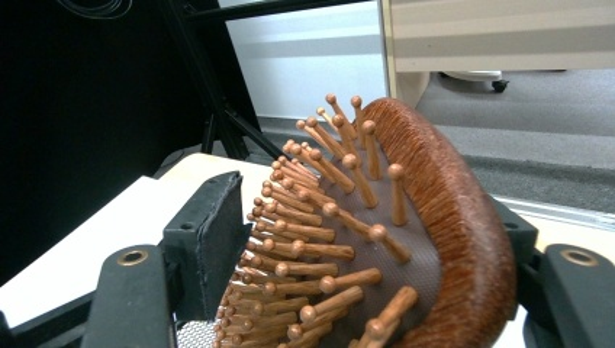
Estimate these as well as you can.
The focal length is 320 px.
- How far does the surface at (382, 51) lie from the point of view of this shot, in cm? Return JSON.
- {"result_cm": 123.3}
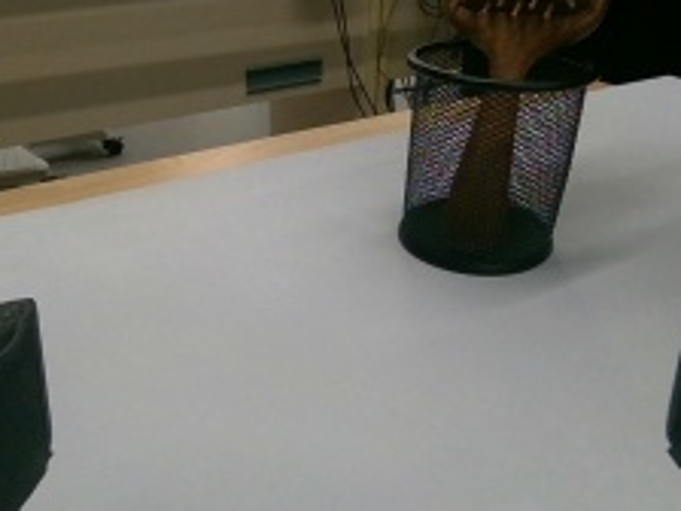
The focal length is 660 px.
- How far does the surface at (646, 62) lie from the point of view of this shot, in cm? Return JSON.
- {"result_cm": 118.8}
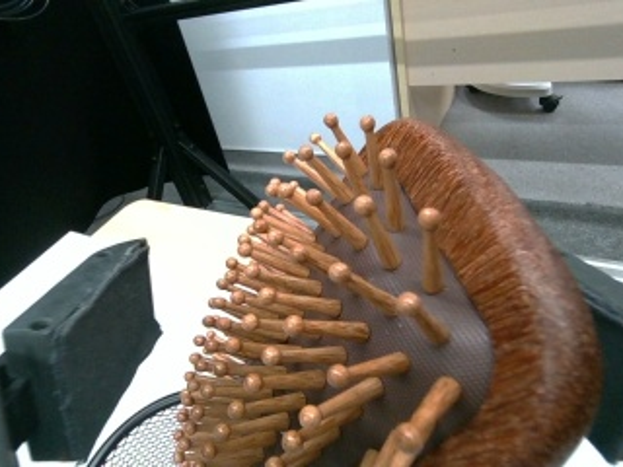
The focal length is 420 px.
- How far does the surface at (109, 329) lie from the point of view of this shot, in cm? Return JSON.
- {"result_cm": 7.7}
